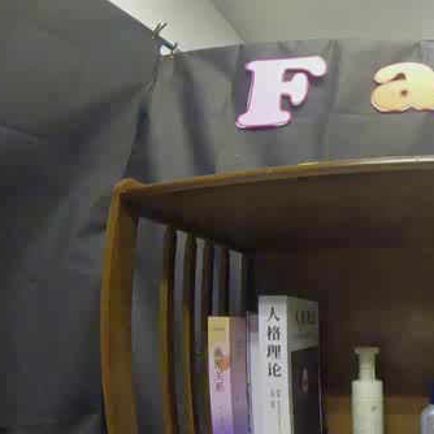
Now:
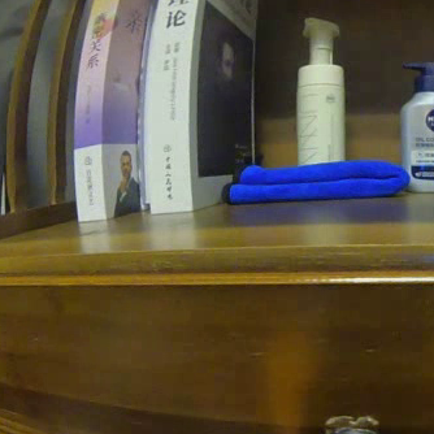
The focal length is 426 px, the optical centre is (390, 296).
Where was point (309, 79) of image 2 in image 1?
[360, 393]
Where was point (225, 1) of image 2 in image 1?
[300, 337]
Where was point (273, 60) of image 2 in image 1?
[332, 348]
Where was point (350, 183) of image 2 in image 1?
out of view
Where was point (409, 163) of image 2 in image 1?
out of view
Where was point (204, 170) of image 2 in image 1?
out of view
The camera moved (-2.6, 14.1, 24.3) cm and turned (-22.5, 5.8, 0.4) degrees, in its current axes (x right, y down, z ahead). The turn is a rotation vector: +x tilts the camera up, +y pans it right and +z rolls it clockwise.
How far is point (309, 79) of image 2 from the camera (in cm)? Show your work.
In image 1: (360, 393)
Lens distortion: too large to triangulate
Estimated depth ~ 32.4 cm
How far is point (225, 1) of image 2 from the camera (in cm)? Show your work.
In image 1: (300, 337)
Lens distortion: too large to triangulate
Estimated depth ~ 25.3 cm
